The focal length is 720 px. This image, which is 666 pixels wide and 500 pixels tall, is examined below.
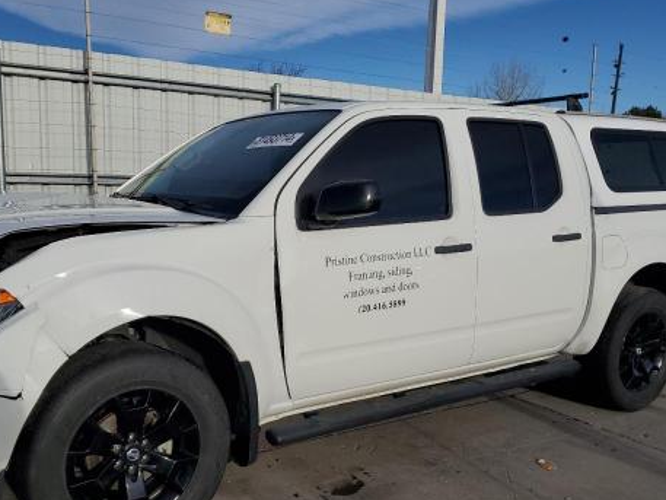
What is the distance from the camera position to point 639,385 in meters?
4.96

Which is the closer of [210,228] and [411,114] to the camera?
[210,228]

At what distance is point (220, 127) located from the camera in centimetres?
436

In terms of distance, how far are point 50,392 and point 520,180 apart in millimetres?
2802

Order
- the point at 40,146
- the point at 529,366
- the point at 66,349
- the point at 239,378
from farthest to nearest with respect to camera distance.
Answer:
the point at 40,146
the point at 529,366
the point at 239,378
the point at 66,349

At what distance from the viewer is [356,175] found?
11.5 feet

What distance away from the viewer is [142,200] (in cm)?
378

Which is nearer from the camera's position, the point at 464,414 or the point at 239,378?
the point at 239,378

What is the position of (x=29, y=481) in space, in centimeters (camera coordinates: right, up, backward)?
(-111, -85, -254)

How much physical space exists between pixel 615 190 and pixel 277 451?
8.70 ft

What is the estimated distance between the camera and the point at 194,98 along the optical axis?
28.6 feet

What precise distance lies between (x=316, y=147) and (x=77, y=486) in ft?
5.88

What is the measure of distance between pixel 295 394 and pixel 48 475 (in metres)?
1.13

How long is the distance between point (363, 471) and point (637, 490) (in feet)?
4.60

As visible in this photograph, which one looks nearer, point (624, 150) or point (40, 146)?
point (624, 150)

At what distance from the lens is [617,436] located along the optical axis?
4497 millimetres

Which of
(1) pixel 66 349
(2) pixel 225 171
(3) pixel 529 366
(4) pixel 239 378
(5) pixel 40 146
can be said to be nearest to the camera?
(1) pixel 66 349

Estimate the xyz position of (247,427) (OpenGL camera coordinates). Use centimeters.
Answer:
(-38, -78, -309)

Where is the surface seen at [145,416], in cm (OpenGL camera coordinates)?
(-77, -68, -286)

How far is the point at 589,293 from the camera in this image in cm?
448

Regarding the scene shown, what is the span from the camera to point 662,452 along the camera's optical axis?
427 cm

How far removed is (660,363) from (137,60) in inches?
246

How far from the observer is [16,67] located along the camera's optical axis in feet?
24.5
